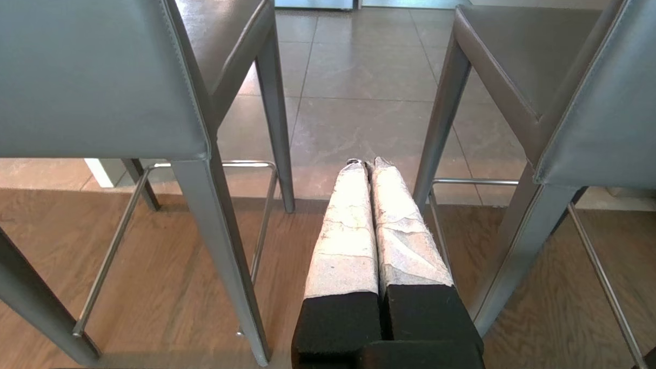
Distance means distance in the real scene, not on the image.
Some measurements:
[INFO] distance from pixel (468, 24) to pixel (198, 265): 0.768 metres.
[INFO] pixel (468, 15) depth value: 0.565 metres.
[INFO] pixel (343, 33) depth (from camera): 1.993 metres.
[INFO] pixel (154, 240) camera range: 0.917 metres.
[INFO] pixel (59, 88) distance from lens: 0.284 metres.
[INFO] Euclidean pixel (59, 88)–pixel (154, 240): 0.711 metres.
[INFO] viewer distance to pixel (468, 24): 0.535 metres.
